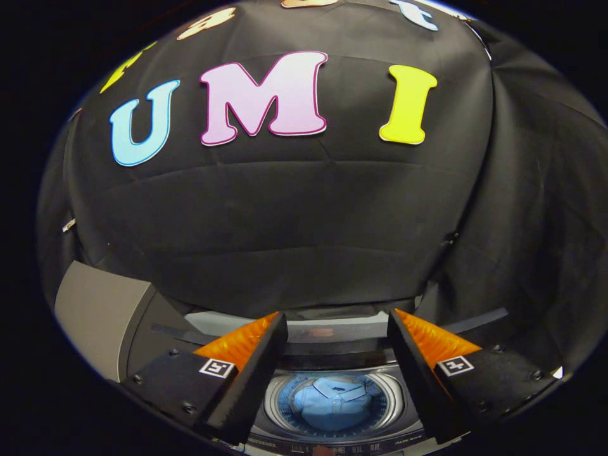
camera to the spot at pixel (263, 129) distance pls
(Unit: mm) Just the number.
424
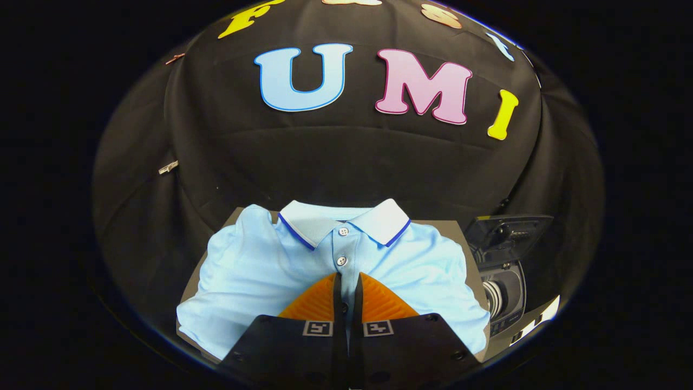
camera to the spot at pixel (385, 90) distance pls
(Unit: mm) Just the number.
466
